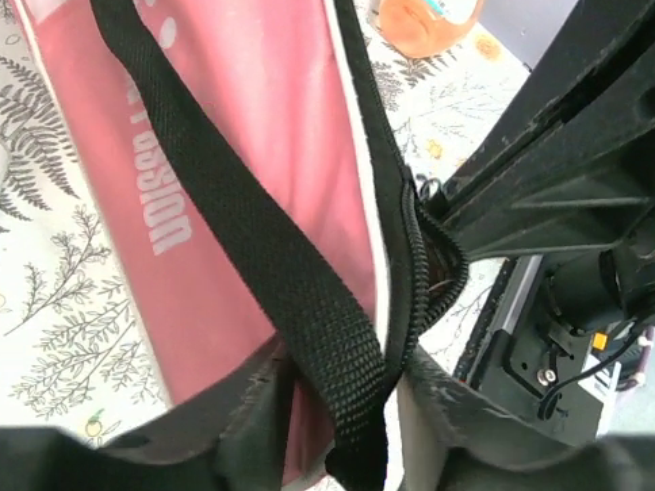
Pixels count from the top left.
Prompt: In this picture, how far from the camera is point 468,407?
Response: The camera is 9.0 centimetres from point 468,407.

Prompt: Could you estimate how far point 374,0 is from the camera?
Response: 52.4 centimetres or so.

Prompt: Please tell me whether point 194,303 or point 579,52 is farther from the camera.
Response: Point 194,303 sits farther back.

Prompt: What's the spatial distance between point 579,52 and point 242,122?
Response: roughly 9.7 centimetres

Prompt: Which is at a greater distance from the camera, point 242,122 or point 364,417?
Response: Farther: point 242,122

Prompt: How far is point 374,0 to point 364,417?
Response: Roughly 49.8 centimetres in a straight line.

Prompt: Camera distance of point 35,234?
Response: 31.4 centimetres from the camera.

